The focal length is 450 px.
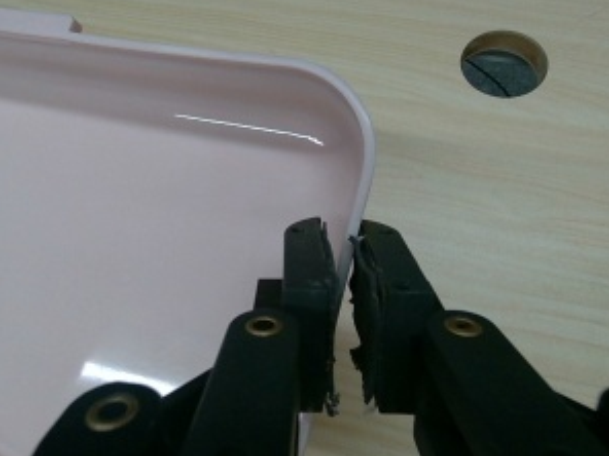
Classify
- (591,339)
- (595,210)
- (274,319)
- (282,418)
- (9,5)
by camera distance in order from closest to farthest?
(282,418), (274,319), (591,339), (595,210), (9,5)

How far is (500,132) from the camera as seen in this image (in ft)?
0.838

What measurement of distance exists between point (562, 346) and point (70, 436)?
0.224 metres

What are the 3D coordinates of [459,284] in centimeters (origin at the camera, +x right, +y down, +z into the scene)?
(8.0, 2.9, 23.0)

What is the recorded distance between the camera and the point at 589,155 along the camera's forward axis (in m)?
0.244

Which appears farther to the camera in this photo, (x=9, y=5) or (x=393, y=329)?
(x=9, y=5)

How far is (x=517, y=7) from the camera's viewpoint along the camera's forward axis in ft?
0.928

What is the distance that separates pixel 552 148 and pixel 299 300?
0.225 metres

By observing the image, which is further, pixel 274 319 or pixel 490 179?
pixel 490 179

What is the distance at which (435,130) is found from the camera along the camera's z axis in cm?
26.1

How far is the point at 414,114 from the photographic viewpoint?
26.7 cm

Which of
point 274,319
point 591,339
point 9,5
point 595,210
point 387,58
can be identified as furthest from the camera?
point 9,5

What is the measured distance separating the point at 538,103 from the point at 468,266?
0.108 metres

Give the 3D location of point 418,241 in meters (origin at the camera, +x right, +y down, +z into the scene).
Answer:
(0.061, 0.007, 0.240)

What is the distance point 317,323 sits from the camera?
3.14 inches

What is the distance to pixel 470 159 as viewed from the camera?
252 millimetres

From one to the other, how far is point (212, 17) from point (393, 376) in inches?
11.91

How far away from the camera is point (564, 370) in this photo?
21.0cm

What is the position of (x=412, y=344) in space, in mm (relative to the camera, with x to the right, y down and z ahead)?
(19, 20, 77)

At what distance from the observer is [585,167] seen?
0.795 ft

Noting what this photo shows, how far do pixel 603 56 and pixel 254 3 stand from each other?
0.225 m
